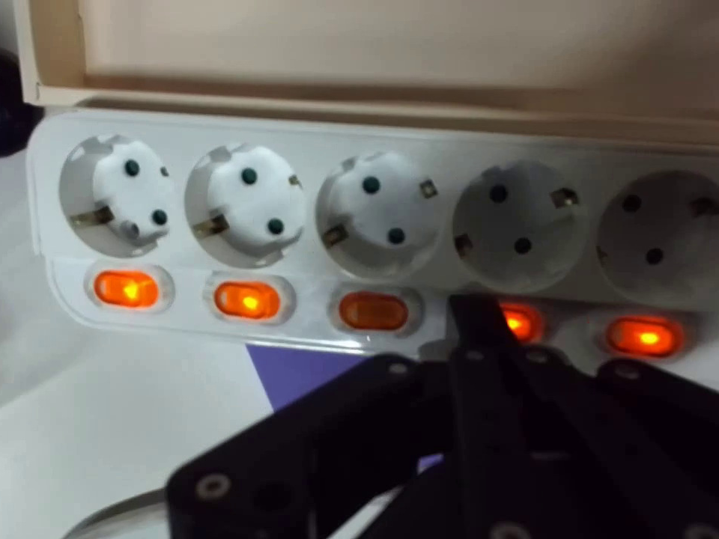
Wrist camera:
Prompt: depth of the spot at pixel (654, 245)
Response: 17.4 centimetres.

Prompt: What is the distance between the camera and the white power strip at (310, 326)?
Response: 18.3 centimetres.

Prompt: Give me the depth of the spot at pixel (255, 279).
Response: 18.0 centimetres.

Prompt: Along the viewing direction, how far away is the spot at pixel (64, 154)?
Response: 17.7 centimetres.

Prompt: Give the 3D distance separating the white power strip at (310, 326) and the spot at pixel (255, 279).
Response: 2.4 centimetres.

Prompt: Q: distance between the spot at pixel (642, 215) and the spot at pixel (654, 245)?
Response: 1.0 centimetres.

